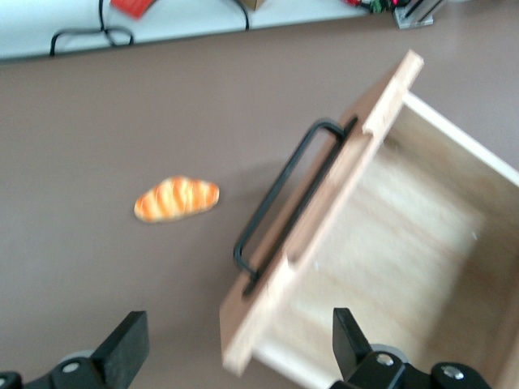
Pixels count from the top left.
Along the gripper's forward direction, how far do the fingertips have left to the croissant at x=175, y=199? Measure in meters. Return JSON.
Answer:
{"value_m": 0.342}
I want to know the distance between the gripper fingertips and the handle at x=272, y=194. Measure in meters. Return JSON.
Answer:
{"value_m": 0.155}
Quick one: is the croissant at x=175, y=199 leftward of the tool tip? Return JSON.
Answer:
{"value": true}
